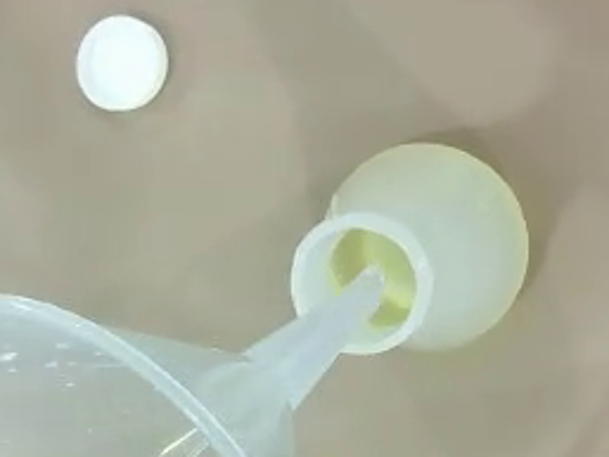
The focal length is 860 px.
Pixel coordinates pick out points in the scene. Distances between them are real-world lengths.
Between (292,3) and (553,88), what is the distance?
0.472ft

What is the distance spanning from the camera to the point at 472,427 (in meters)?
0.442

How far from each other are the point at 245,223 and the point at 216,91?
2.94 inches

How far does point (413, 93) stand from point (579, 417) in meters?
0.189

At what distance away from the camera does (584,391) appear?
0.424 metres

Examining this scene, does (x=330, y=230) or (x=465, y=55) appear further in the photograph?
(x=465, y=55)

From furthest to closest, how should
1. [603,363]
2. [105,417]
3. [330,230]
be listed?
[603,363] > [330,230] > [105,417]

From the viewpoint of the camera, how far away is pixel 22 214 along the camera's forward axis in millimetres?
509

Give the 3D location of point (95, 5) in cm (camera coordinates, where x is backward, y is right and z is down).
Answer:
(-48.4, -12.1, -13.2)

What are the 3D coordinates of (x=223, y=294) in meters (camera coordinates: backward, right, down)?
(-0.475, -0.045, 0.037)

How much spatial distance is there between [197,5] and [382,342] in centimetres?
26.1

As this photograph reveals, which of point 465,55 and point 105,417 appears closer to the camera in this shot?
point 105,417

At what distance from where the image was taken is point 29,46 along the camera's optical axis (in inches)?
19.62

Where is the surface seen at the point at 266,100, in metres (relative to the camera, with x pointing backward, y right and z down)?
(-0.460, -0.020, -0.069)

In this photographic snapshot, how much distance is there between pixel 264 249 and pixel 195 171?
2.30 inches

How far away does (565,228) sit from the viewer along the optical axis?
0.422 meters

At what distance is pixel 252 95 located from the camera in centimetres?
46.2

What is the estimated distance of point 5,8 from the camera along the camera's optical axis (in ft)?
1.648

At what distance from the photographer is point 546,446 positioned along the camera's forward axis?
1.415ft

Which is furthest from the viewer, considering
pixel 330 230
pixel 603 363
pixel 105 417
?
pixel 603 363

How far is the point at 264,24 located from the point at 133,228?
5.42 inches

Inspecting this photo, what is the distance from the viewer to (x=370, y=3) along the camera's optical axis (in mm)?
441

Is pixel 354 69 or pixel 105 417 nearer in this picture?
pixel 105 417
